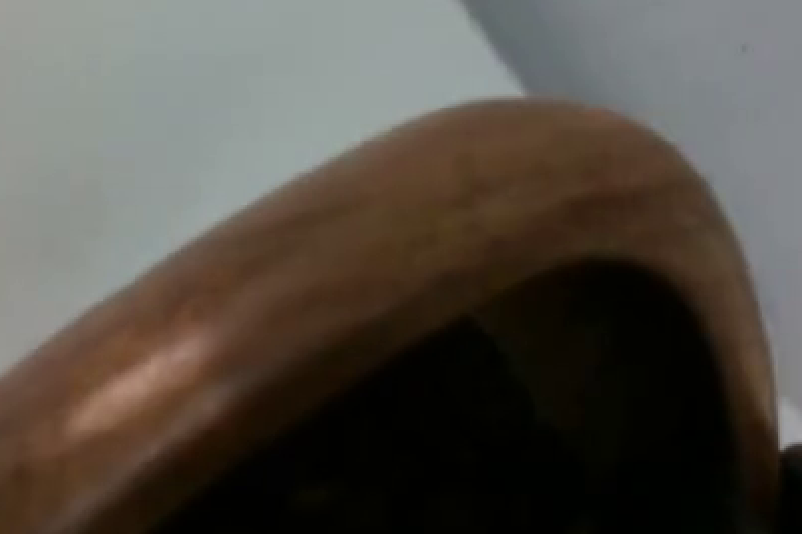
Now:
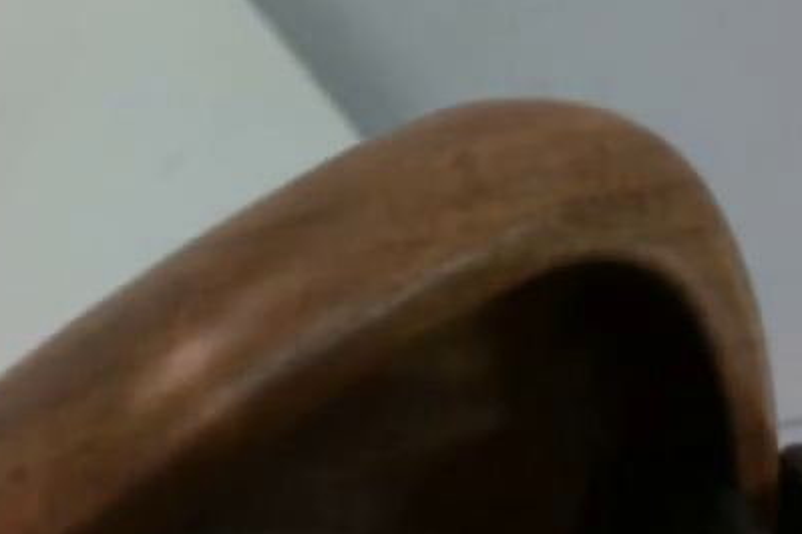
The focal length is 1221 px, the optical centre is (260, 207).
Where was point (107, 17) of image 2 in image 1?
[348, 70]
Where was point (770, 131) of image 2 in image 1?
out of view
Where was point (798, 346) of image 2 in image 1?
out of view
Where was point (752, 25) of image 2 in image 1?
out of view
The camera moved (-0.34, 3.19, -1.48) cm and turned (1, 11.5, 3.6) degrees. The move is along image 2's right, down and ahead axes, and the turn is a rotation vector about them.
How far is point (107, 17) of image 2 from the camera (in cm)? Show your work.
Same point in image 1: (348, 70)
Lens distortion: small
Corrected for the turn = (348, 70) rotated by (-1, -11.5, -3.6) degrees = (94, 93)
Parallax in y = 93 − 17 = 76 px
Pixels from centre = 93 − 207 = -114 px
Depth = (focal length × move down − pixels from centre × move ahead) ÷ parallax = (1221 × 3.19 − (-114) × (-1.48)) ÷ 76 = (3894.99 − 168.72) ÷ 76 = 3726.27 ÷ 76 = 49.0 cm
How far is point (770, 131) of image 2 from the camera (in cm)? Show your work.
Same point in image 1: out of view, so can't triangulate
Estimated depth ≈ 52.8 cm
